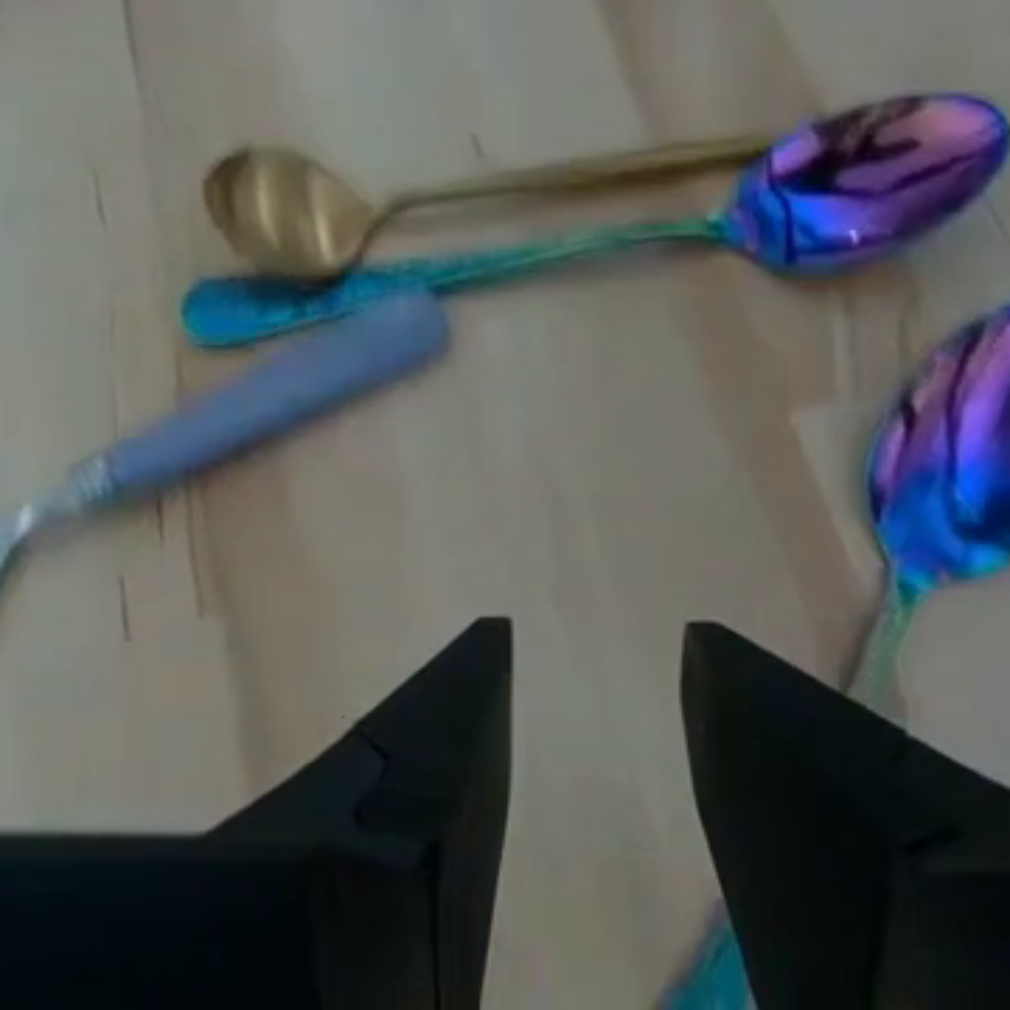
1. A list of the two items meant to run from left to right was accidentally written right to left. Which item heads that mistaken list, the iridescent purple-blue spoon at column 876, row 172 or the teal handle at column 239, row 310? Answer in JSON.
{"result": "the iridescent purple-blue spoon"}
2. Which of the image's two halves, right or left, should you print if you want the gold spoon at column 295, row 223 in the print? Answer in JSON.
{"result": "left"}
3. In a per-half count of items, which half's total, right or left, does the teal handle at column 239, row 310 not add to? Answer in JSON.
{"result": "right"}
4. To switch this shot from landscape to portrait, suppose you rotate it a quarter turn to the right, clockwise. Would the lavender handle at column 385, row 340 then sit above or below the iridescent purple-blue spoon at column 876, row 172? Answer in JSON.
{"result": "above"}
